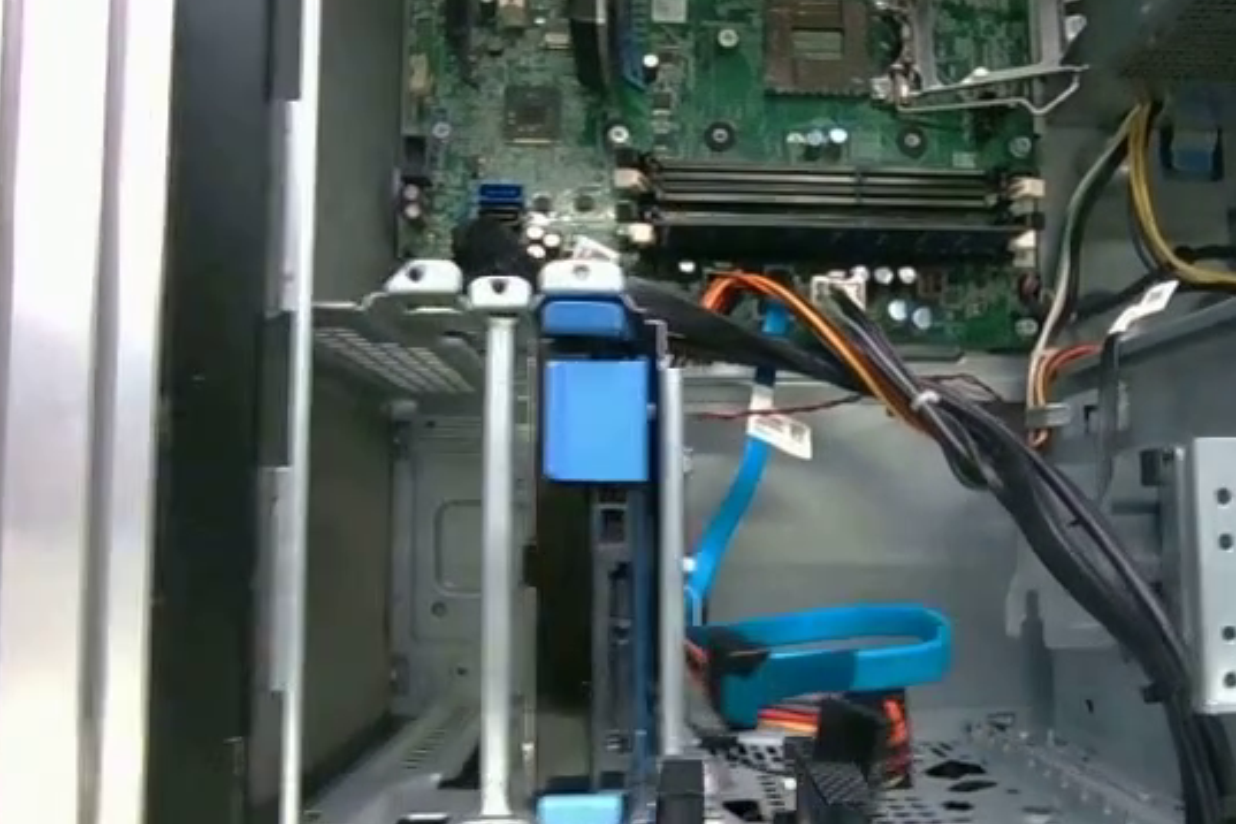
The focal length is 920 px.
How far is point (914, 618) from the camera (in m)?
0.214
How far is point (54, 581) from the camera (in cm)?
17.2
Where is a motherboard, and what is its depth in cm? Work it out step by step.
Location: (680, 79)
Endpoints: (405, 96), (1033, 122)
Size in the image = √((1033 - 405)² + (122 - 96)²) = 629 px
True size ≈ 24.2 cm
Distance from the camera = focal length × true size / size in the image = 920 × 24.2 / 629 = 35.4 cm
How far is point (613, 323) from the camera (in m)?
0.196
